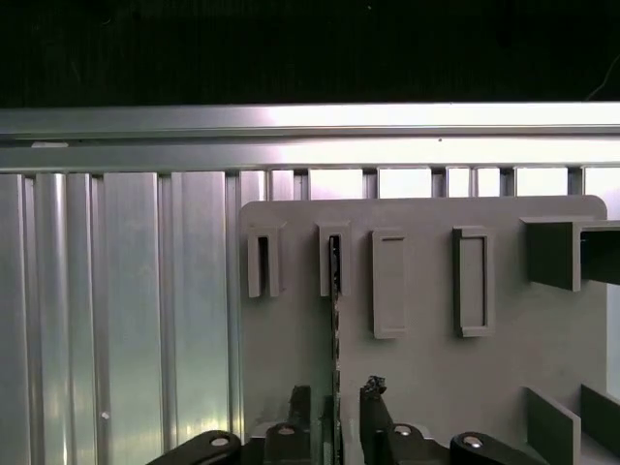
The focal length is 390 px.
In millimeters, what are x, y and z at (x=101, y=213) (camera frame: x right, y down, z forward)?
(-120, -14, 221)

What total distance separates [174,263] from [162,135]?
0.245 ft

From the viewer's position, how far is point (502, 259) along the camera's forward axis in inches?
8.43

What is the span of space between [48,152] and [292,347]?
17.9 centimetres

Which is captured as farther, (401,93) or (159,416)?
(401,93)

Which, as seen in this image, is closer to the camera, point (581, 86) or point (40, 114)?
point (40, 114)

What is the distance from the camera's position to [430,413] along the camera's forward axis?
0.217m

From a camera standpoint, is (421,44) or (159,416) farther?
(421,44)

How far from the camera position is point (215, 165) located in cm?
21.8

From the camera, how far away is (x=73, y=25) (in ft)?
3.166

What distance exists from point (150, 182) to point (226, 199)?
4.5 centimetres

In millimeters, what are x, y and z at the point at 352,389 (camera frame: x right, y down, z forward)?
(25, 86, 217)

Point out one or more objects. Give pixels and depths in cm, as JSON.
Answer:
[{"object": "grey holder plate", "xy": [426, 368], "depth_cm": 21.6}, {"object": "ribbed aluminium table", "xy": [116, 310], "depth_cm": 22.1}]

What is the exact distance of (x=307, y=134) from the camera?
219 millimetres

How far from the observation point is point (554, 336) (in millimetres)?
215

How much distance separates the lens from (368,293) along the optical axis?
0.214m

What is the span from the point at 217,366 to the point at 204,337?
0.061ft

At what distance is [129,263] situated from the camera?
220mm
